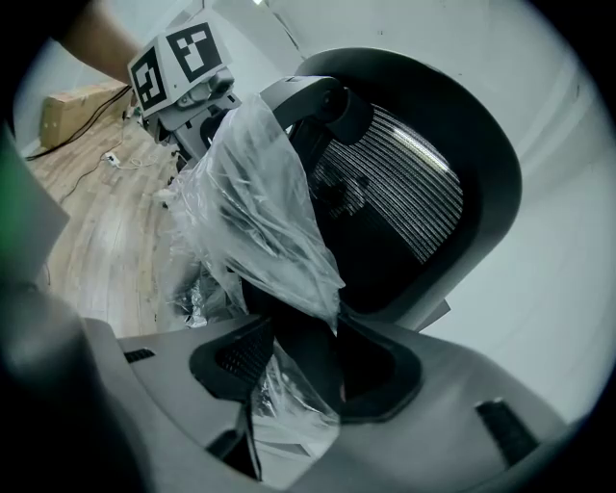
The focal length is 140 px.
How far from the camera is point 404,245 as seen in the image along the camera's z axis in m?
0.572

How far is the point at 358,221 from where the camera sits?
669 mm

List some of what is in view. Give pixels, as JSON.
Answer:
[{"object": "black bar", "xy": [316, 354]}]
